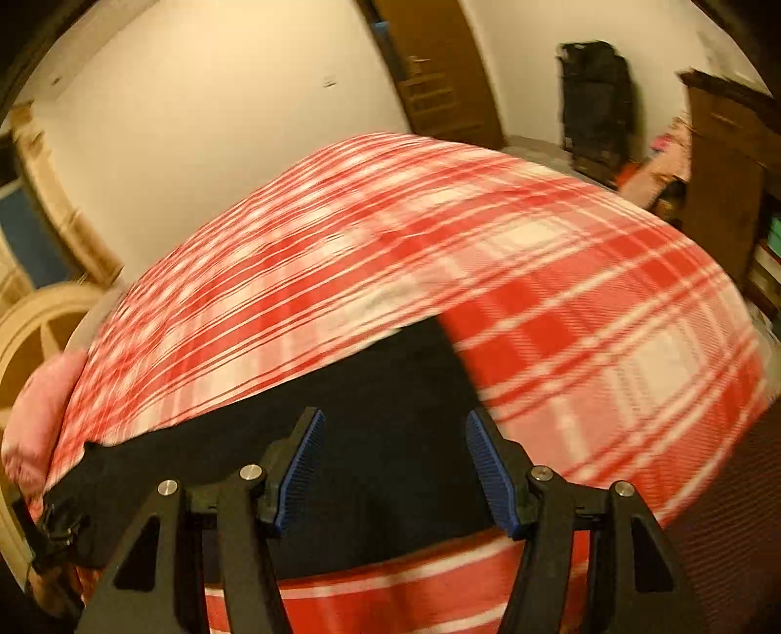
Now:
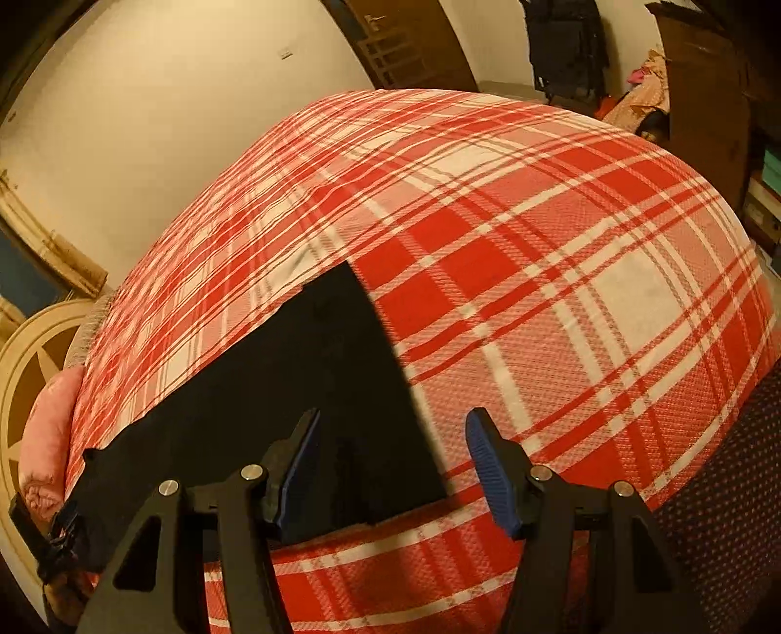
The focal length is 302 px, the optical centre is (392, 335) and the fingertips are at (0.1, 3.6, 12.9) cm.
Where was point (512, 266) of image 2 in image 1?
[573, 336]
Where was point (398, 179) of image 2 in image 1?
[469, 242]
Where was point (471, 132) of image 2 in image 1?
[530, 205]
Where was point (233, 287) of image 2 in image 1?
[294, 313]
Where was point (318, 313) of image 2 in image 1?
[411, 357]
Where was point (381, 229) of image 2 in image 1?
[461, 289]
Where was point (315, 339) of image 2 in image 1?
[403, 379]
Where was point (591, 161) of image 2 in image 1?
[633, 249]
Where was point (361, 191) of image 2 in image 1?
[432, 247]
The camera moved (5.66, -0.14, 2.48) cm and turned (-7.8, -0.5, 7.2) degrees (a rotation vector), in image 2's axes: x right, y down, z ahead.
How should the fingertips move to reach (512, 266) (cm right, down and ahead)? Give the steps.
In image 1: (573, 336)
Lens distortion: too large to triangulate
Depth ~ 14.6 cm
Right of the camera ~ 6.2 cm
Down from the camera ~ -3.6 cm
From the fingertips = (right, down, depth) - fingertips = (6.2, -3.6, 14.6) - (0.1, 3.6, 12.9) = (6.1, -7.2, 1.7) cm
Would closing now pinch that exact spot? no
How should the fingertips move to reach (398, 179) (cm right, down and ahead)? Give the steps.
In image 1: (469, 242)
Lens distortion: small
With the camera's turn undone = (469, 242) rotated by (7.8, 0.5, -7.2) degrees = (461, 185)
Parallax in x = 461 - 398 = 63 px
Pixels from centre = 461 - 392 = 69 px
Depth = (focal length * move right - pixels from centre * move ahead) / parallax = (302 * 5.66 - 69 * 2.48) / 63 = (1709.32 - 171.12) / 63 = 1538.2 / 63 = 24.4 cm
Right of the camera ~ 0.5 cm
Down from the camera ~ -13.9 cm
From the fingertips = (right, down, depth) - fingertips = (0.5, -13.9, 24.4) - (0.1, 3.6, 12.9) = (0.4, -17.5, 11.5) cm
Would closing now pinch that exact spot? no
